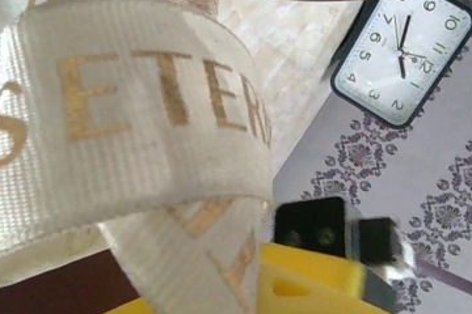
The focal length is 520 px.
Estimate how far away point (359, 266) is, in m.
0.17
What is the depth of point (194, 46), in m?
0.07
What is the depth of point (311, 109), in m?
0.62
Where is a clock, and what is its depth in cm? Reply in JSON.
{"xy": [403, 43], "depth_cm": 51.9}
